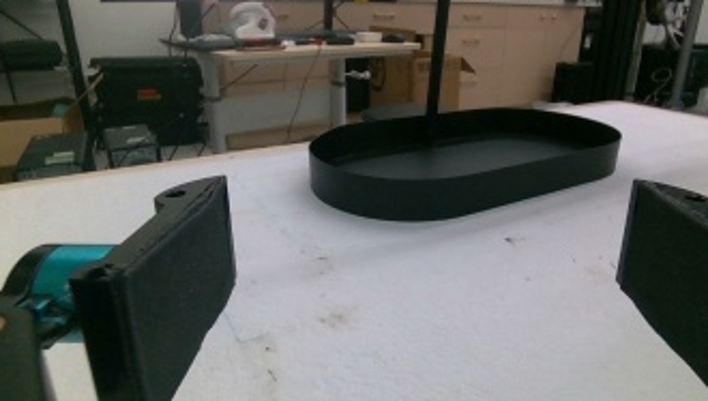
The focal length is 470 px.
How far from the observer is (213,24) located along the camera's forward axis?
172.1 centimetres

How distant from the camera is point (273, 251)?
0.948 ft

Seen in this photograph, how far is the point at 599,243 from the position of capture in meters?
0.30

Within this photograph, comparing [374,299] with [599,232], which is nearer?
[374,299]

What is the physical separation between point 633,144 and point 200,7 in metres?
1.53

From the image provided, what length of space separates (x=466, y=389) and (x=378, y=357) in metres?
0.04

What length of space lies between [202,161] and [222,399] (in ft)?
1.05

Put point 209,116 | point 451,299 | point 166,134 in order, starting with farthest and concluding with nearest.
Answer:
point 166,134, point 209,116, point 451,299

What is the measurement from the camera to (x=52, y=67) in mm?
2342

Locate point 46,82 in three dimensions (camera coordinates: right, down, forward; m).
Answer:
(-1.555, -0.599, 2.405)

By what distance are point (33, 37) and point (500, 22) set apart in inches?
94.30

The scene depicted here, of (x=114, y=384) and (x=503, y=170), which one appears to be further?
(x=503, y=170)

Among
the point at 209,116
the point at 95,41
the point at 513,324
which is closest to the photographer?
the point at 513,324

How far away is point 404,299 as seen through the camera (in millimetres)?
242

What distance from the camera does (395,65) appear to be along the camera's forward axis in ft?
6.76

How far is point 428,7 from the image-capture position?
2.19 meters

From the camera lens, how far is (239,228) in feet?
1.06

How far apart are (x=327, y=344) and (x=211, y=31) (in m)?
1.75

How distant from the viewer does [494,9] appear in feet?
7.82

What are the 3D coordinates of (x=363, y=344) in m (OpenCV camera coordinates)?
(0.005, 0.063, 0.209)

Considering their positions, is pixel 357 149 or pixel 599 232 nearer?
pixel 599 232

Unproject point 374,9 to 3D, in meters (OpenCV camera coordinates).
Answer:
(0.095, -0.881, 2.106)

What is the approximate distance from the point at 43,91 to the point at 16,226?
8.362 feet
